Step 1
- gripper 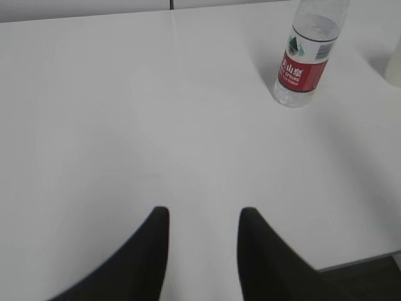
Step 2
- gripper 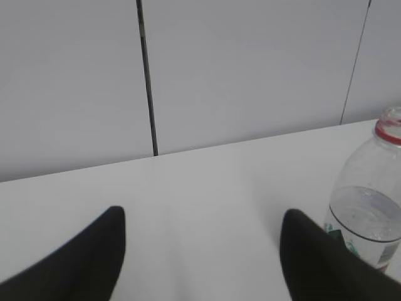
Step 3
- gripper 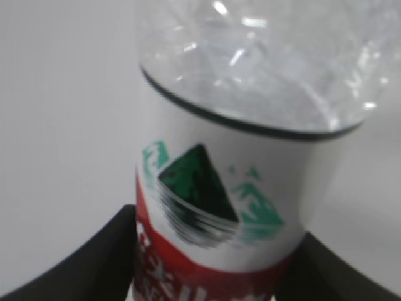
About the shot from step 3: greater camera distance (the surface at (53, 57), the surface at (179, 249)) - The surface at (53, 57).
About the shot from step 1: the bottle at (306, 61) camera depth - 411mm.
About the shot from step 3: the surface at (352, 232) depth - 230mm.
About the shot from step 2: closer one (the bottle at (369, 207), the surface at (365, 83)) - The bottle at (369, 207).
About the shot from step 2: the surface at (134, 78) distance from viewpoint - 480mm.
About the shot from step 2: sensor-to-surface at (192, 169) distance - 506mm.
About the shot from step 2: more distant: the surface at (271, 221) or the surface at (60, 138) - The surface at (60, 138).
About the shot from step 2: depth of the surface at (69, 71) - 452mm.
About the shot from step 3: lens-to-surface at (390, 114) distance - 206mm.
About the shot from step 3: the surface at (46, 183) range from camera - 277mm.
